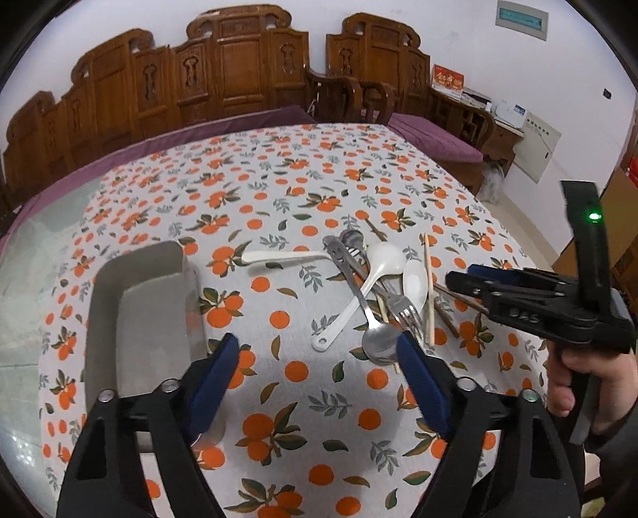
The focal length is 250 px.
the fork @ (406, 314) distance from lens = 0.239 meters.
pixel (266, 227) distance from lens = 0.328 meters.
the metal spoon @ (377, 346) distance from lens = 0.230 meters.
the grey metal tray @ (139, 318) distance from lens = 0.223 meters.
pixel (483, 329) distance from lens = 0.248 meters.
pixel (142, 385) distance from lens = 0.179 meters.
